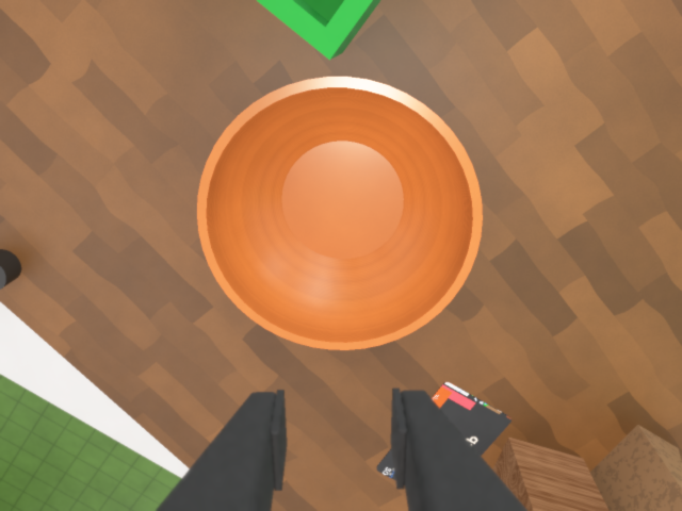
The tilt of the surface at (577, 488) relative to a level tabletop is 90 degrees.
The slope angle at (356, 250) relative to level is 0 degrees.
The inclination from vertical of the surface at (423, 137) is 36 degrees.
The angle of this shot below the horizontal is 69 degrees.
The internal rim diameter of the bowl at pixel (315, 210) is 5.3 inches.
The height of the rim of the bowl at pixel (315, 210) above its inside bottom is 1.7 inches.
